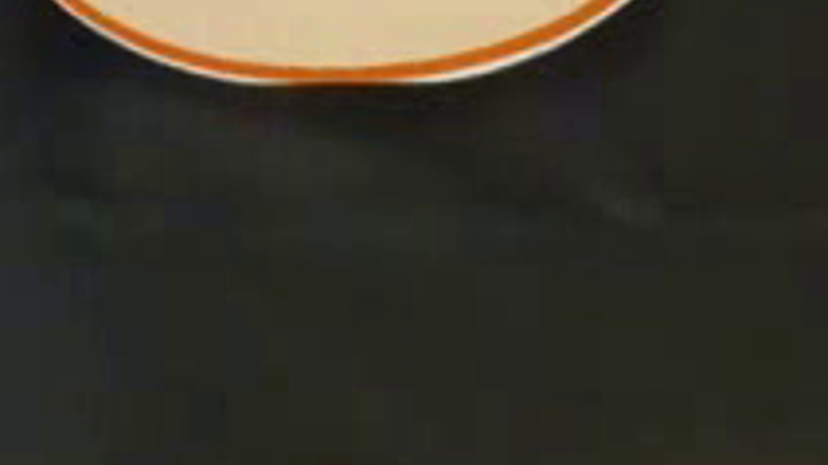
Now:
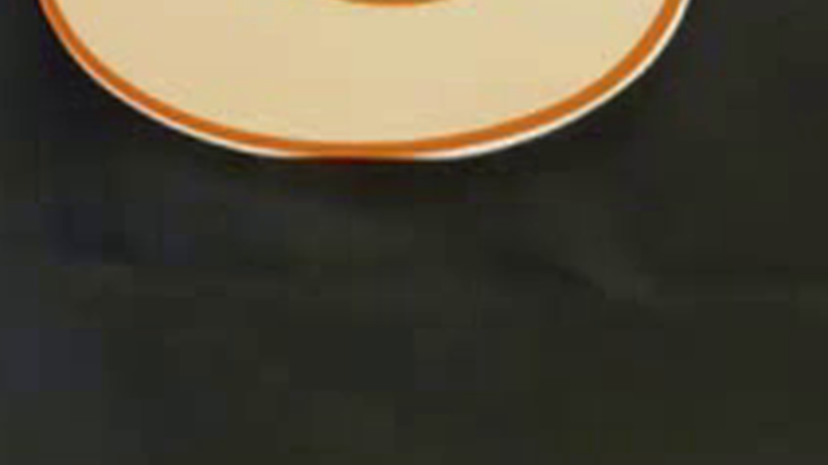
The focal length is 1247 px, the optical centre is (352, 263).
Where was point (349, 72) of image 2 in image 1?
out of view
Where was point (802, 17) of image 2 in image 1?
out of view
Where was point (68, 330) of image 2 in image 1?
[46, 277]
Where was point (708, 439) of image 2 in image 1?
[722, 383]
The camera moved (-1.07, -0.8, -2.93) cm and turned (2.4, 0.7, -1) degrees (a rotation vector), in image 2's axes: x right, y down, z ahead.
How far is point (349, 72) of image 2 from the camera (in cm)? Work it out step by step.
Match in image 1: out of view, so can't triangulate
Depth by eye ~ 48.6 cm
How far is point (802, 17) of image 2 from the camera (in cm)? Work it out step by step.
Match in image 1: out of view, so can't triangulate
Depth by eye ~ 45.9 cm
